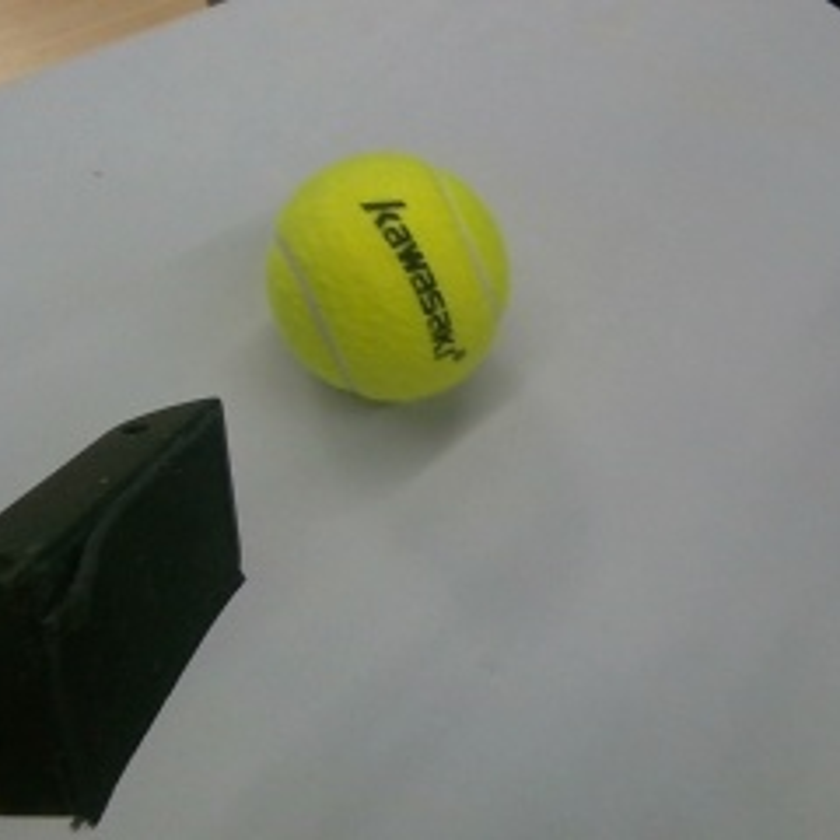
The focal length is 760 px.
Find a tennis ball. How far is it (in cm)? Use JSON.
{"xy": [386, 264], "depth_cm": 18.1}
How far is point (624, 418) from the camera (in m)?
0.249
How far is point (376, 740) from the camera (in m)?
0.186
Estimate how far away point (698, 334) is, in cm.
27.5
